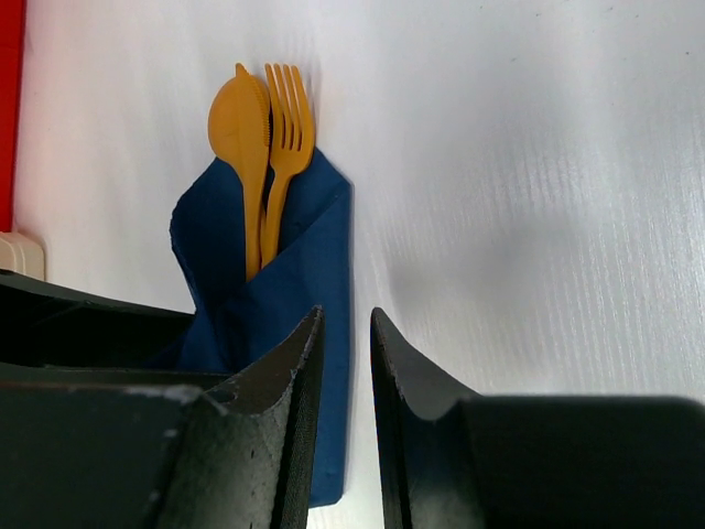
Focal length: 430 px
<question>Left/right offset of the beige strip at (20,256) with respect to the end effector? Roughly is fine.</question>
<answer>left: 10 inches</answer>
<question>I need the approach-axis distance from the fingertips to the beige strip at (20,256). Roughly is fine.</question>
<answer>5 inches</answer>
